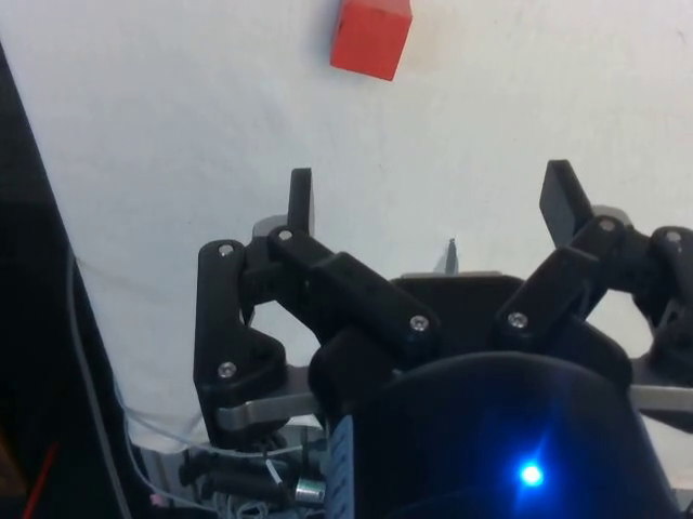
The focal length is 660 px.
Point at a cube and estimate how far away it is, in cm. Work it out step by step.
Position in the image: (370, 36)
Endpoints: (334, 27), (406, 42)
Apparent size = sqrt((406 - 334)^2 + (42 - 27)^2) = 74 px
Actual size ≈ 5.2 cm
Distance = focal length * actual size / apparent size = 660 * 5.2 / 74 = 46.4 cm
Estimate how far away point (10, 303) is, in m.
1.492
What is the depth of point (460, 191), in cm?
61.7
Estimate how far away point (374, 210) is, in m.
0.632
